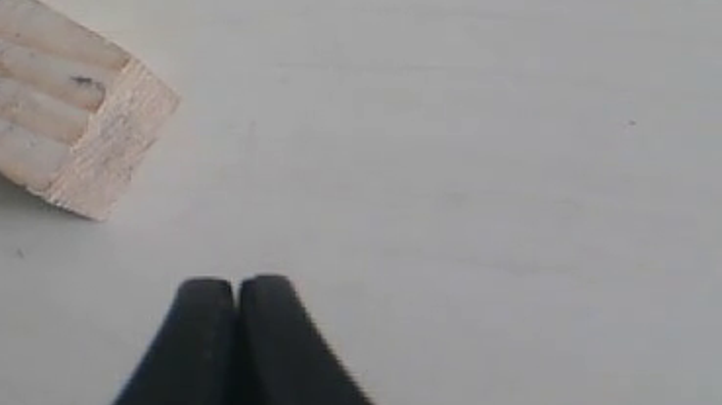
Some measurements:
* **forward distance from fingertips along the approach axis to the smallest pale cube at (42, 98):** 6.5 inches
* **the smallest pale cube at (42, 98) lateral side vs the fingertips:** left
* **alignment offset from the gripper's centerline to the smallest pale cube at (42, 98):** left 2.1 inches, down 1.2 inches
